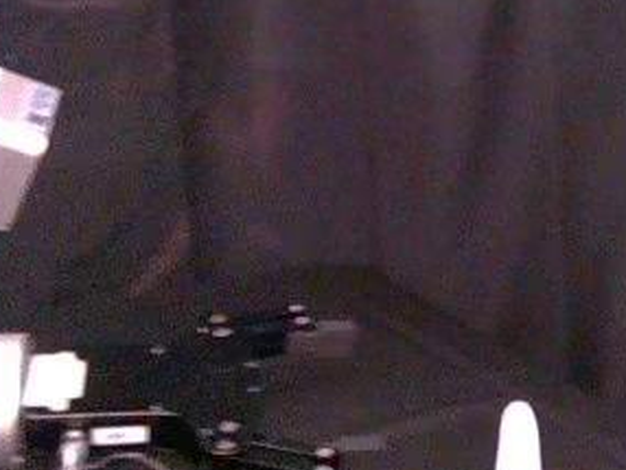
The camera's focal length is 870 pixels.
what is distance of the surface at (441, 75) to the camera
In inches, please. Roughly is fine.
In this image, the depth of the surface at (441, 75) is roughly 35 in.
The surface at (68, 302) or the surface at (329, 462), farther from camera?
Comparing how far the surface at (68, 302) and the surface at (329, 462) are from the camera, the farther is the surface at (68, 302).
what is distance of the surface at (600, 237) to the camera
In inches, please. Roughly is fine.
The camera is separated from the surface at (600, 237) by 36 in.
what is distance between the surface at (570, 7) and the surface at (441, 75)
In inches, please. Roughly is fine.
The segment joining the surface at (570, 7) and the surface at (441, 75) has a length of 6 in.
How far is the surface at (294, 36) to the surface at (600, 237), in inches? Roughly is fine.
The vector from the surface at (294, 36) to the surface at (600, 237) has a length of 15 in.
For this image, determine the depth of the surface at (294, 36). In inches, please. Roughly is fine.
The distance from the camera to the surface at (294, 36) comes out to 34 in.
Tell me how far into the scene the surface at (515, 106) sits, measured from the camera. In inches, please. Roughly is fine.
The surface at (515, 106) is at a depth of 35 in.
